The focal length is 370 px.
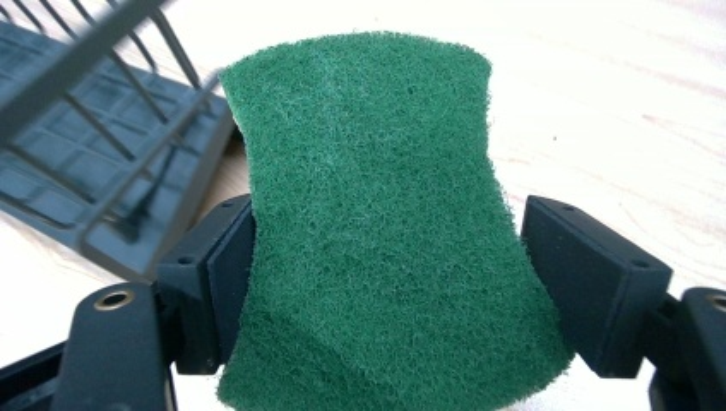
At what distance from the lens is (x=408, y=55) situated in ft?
0.312

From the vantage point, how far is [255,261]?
84 mm

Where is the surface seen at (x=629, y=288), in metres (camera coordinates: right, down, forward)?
(0.048, 0.015, 0.066)

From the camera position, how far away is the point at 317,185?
0.279ft

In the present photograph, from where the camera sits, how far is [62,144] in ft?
0.577

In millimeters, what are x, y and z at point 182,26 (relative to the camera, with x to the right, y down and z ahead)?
(-130, -131, 268)

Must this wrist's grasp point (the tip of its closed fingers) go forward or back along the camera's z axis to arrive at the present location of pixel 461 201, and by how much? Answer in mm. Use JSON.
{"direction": "back", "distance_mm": 25}

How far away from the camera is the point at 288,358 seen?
0.252 ft

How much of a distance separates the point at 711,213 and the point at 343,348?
20.2 centimetres

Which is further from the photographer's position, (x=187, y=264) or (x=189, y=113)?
(x=189, y=113)

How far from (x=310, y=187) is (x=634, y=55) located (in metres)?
0.247

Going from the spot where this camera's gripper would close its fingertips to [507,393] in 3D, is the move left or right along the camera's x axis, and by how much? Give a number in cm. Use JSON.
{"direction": "right", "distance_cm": 2.2}

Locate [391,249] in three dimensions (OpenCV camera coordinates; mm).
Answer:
(7, 9, 82)

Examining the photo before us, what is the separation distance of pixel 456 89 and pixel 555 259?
0.155 feet

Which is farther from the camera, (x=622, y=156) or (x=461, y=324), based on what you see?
(x=622, y=156)

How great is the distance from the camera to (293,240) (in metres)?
0.083

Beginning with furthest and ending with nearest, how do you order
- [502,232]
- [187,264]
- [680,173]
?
[680,173]
[502,232]
[187,264]

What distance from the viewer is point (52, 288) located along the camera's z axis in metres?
0.178

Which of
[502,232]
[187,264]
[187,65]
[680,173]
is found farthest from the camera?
[680,173]

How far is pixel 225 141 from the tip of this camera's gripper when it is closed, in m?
0.105

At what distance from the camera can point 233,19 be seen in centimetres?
26.9

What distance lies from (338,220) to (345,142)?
0.019 meters

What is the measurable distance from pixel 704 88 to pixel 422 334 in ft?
0.815

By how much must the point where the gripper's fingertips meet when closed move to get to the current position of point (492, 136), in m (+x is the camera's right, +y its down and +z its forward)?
(0.064, -0.047, 0.094)

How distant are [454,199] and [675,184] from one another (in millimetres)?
169

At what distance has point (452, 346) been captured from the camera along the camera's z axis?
7.9cm
